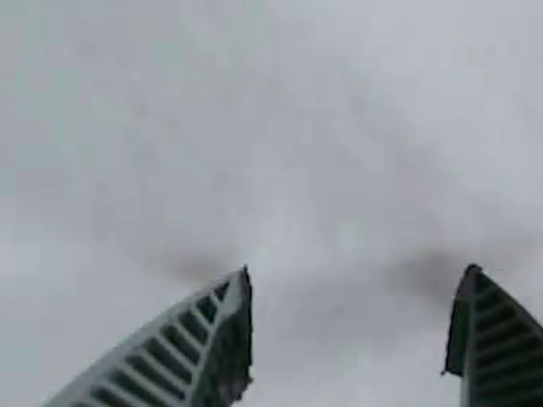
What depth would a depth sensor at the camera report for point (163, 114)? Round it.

13 cm

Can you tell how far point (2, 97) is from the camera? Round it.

13 cm

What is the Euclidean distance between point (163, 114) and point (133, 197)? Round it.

2 cm

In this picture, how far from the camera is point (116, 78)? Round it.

13 cm

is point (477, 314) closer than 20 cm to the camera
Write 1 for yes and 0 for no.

1

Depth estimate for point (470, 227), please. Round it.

14 cm

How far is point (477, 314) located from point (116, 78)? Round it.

7 cm

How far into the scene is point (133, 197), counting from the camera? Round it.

14 cm

